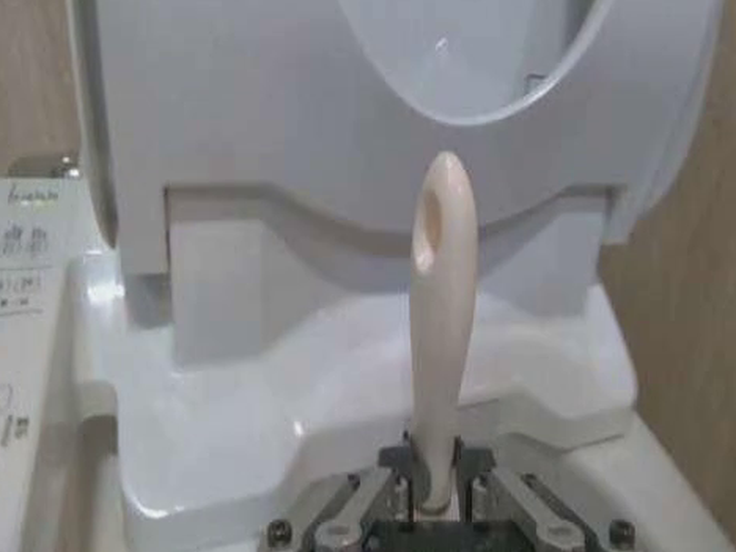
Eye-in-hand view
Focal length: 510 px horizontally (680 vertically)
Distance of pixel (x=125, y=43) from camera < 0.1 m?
Nope
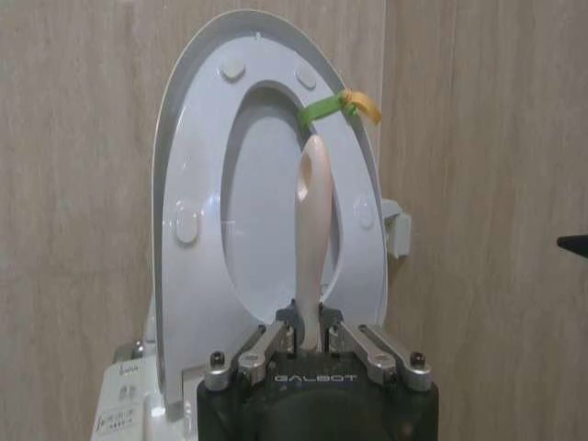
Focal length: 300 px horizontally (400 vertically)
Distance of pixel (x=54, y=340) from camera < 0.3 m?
Nope
